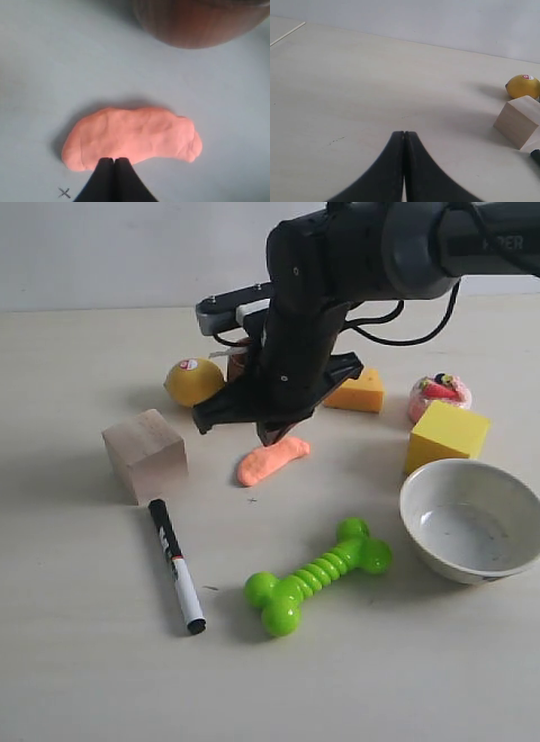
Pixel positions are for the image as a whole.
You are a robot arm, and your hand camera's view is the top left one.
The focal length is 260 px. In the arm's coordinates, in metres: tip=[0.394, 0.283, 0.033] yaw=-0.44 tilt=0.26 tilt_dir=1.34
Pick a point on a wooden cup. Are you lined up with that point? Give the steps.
Wooden cup: at (196, 17)
Going straight down, the gripper lands at: (116, 151)
Offset right in the picture ≈ 0.030 m
Offset up in the picture ≈ 0.070 m
Picture right, in the arm's axes = (cos(yaw), sin(yaw)) = (cos(-0.44), sin(-0.44)) = (0.905, -0.426)
Picture up, in the arm's axes = (-sin(yaw), cos(yaw)) = (0.426, 0.905)
Move = offset right × picture right + offset up × picture up = 0.030 × (0.905, -0.426) + 0.070 × (0.426, 0.905) = (0.057, 0.051) m
New position = tip + move = (0.394, 0.283) + (0.057, 0.051) = (0.451, 0.334) m
Length of the move = √(0.057² + 0.051²) = 0.076 m
Lined up (within 0.02 m)? 0.076 ≥ 0.02, so no
